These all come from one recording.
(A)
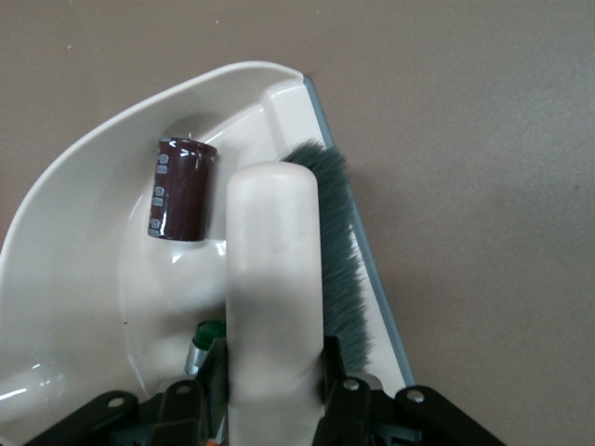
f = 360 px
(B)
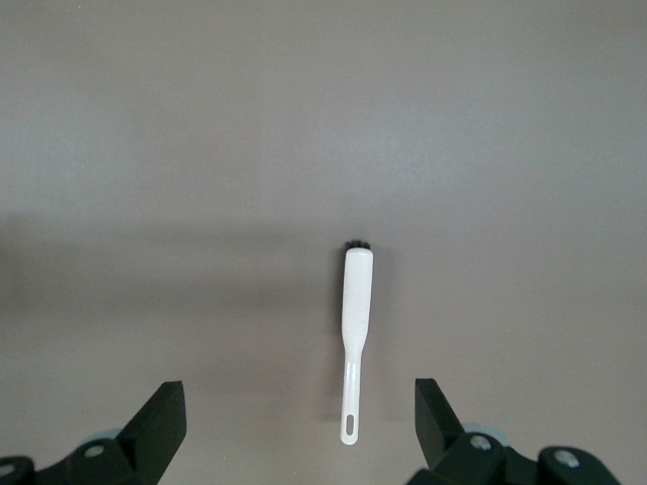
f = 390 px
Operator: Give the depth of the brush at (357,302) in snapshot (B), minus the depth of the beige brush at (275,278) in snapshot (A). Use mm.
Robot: 410 mm
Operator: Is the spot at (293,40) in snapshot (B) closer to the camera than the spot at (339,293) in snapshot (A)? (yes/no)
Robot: No
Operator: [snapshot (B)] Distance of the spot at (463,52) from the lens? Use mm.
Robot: 543 mm
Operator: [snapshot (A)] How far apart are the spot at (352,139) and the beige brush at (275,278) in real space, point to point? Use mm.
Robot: 83 mm
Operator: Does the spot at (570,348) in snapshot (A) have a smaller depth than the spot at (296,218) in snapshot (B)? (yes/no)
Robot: Yes
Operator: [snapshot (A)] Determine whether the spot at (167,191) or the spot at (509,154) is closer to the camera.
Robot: The spot at (509,154)
